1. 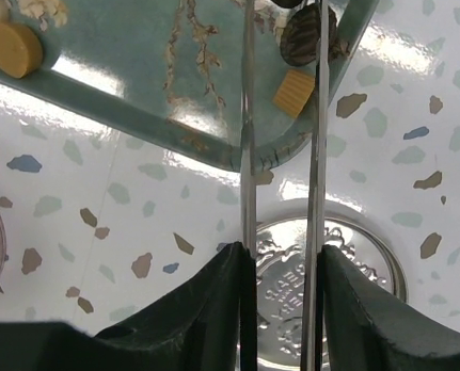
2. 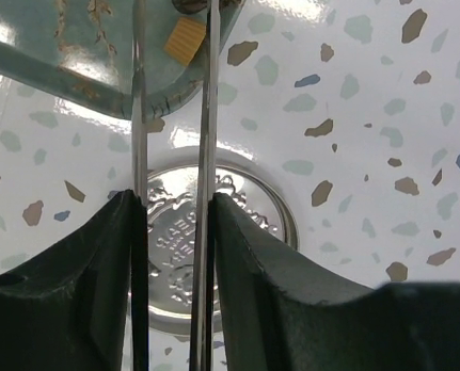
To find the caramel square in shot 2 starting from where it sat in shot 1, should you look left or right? left
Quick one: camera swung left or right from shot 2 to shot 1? left
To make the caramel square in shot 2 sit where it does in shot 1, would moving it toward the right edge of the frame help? yes
